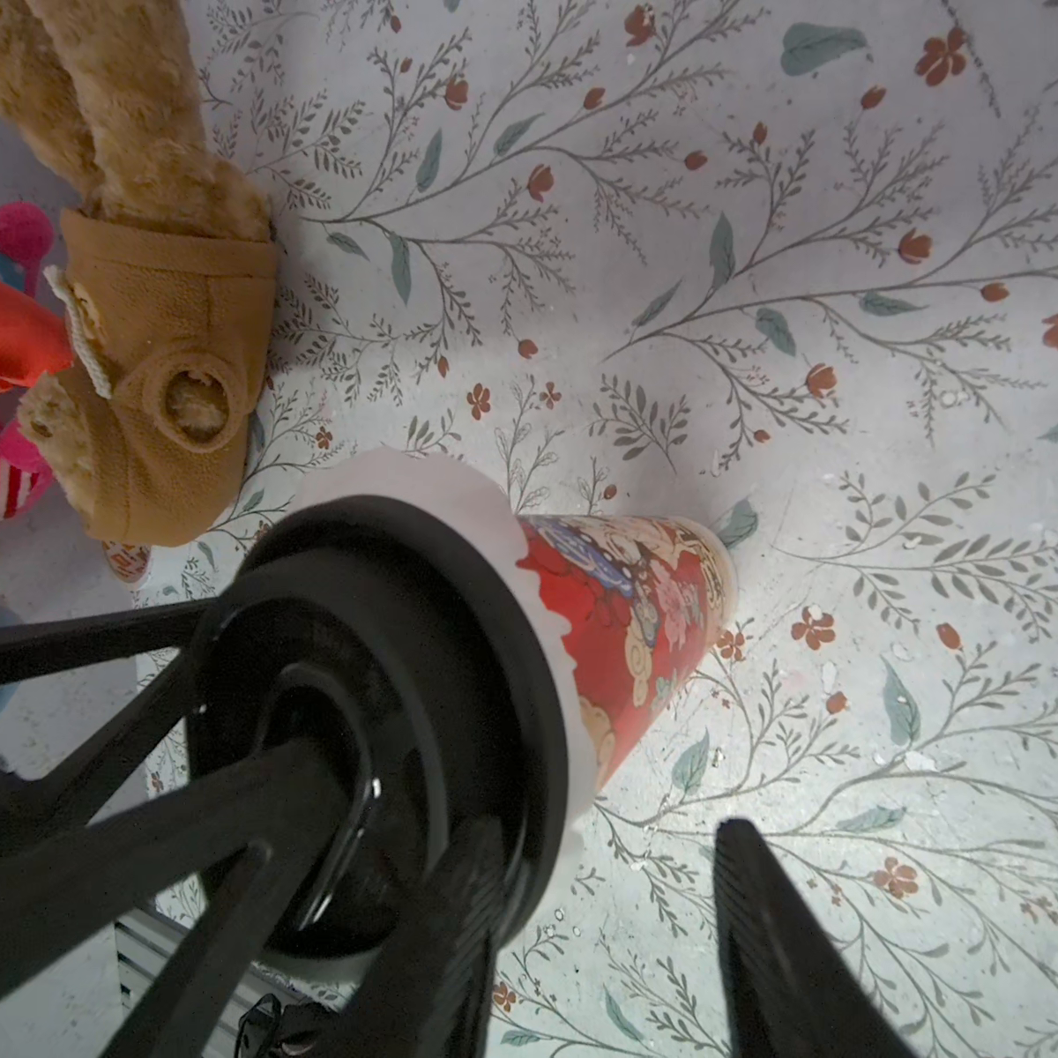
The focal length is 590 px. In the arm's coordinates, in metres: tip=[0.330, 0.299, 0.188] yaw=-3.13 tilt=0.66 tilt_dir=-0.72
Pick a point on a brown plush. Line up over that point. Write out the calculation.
Brown plush: pixel (80, 68)
Where the gripper would land: (817, 635)
Error right in the image ≈ -0.322 m
Error up in the image ≈ 0.242 m
Image right, in the arm's axes = (cos(yaw), sin(yaw)) = (cos(-3.13), sin(-3.13)) = (-1.000, -0.012)
Image up, in the arm's axes = (-sin(yaw), cos(yaw)) = (0.012, -1.000)
Move = error right × image right + error up × image up = -0.322 × (-1.000, -0.012) + 0.242 × (0.012, -1.000) = (0.325, -0.238) m
Target = tip + move = (0.330, 0.299) + (0.325, -0.238) = (0.655, 0.061) m
Length of the move = √(0.325² + (-0.238)²) = 0.403 m
Already lined up (within 0.02 m)? 0.403 ≥ 0.02, so no
